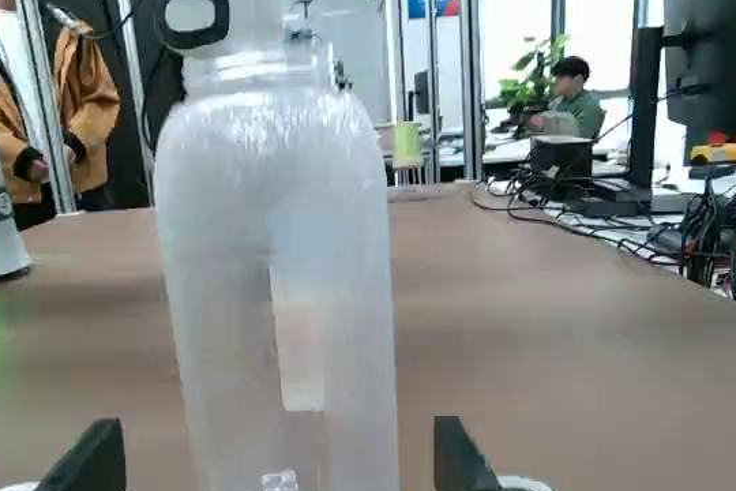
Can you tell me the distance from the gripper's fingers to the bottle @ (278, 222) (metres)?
0.062
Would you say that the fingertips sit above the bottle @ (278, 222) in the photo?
no
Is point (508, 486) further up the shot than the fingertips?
no
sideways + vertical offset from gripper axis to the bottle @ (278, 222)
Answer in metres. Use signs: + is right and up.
-0.003, 0.057
